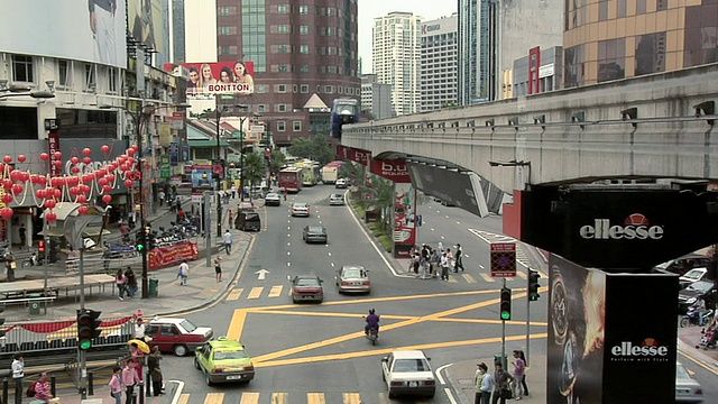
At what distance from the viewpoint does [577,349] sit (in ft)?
59.3

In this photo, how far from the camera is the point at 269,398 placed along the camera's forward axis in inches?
881

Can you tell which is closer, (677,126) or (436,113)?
(677,126)

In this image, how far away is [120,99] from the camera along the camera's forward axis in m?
62.0

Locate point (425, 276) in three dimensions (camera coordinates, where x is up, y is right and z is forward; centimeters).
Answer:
(-376, 337, 4312)

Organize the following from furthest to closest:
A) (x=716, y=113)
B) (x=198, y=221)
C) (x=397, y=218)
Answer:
(x=198, y=221)
(x=397, y=218)
(x=716, y=113)

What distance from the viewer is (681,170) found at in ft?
41.7

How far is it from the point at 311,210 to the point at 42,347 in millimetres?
54535

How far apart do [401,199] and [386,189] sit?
6.78 m

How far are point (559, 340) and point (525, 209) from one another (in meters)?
3.23

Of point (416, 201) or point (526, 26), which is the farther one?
point (526, 26)

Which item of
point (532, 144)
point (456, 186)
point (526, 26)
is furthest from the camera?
point (526, 26)

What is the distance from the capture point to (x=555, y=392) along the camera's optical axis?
19844mm

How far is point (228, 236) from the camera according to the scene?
50594 millimetres

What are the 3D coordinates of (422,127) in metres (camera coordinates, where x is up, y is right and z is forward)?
(3.27, 2.78, 37.47)

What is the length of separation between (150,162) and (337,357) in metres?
45.7

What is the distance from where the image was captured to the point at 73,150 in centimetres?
5225

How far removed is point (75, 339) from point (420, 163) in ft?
72.7

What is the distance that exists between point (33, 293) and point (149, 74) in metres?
43.0

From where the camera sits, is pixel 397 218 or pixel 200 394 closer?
pixel 200 394

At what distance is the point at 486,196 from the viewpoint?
2800 cm

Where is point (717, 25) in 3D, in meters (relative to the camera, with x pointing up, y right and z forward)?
(7.06, 14.32, 34.16)

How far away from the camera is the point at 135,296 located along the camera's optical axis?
3728cm
